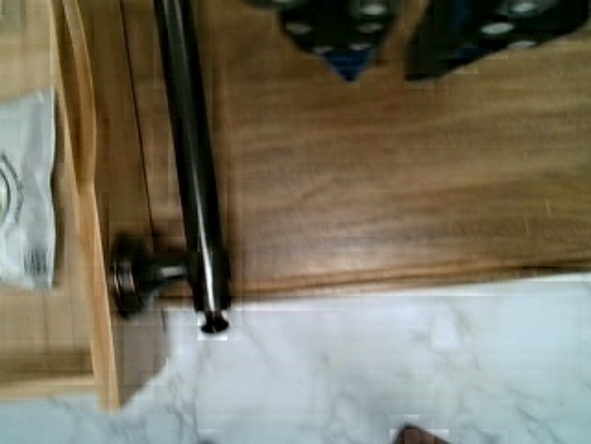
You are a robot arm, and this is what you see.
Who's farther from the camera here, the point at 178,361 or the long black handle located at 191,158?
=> point at 178,361
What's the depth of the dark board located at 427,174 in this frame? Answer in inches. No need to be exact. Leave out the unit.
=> 15
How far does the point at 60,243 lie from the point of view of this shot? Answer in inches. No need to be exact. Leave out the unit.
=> 15
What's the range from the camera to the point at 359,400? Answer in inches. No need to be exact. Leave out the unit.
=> 16
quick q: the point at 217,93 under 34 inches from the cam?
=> Yes.
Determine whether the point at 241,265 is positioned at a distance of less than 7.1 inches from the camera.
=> No.
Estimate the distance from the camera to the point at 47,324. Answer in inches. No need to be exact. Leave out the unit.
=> 15
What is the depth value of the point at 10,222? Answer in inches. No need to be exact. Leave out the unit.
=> 14
